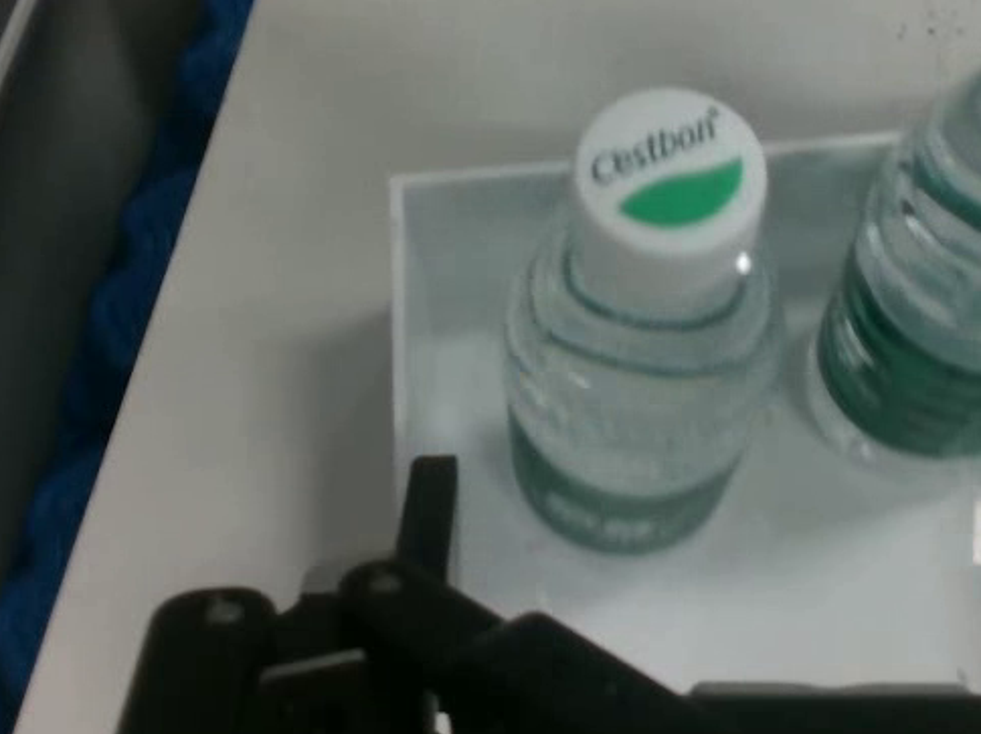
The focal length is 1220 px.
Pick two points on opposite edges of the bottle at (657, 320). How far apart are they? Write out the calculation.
Physical size: about 6.1 cm
Opposite edges: (506, 320), (781, 320)
Size in pixels = 781 - 506 = 275 px
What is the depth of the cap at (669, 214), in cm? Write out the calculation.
Physical size: about 4.0 cm
Opposite edges: (669, 89), (669, 298)
Size in pixels = 298 - 89 = 209 px
Distance = focal length * physical size / size in pixels = 1220 * 4.0 / 209 = 23.3 cm
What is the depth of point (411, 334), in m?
0.344
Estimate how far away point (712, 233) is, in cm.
22.3
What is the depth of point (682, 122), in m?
0.230
